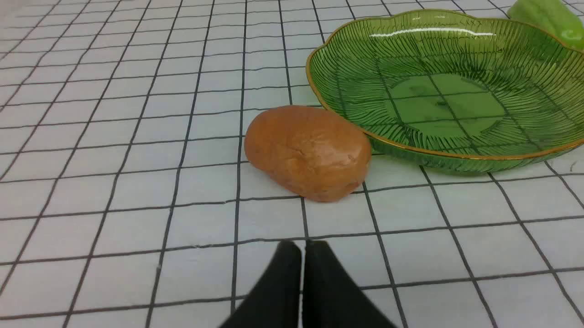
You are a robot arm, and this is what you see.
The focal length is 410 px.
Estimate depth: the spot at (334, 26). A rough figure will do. 53 cm
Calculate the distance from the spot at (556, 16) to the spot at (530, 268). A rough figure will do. 31 cm
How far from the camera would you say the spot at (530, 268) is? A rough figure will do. 25 cm
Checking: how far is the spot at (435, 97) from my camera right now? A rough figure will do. 40 cm
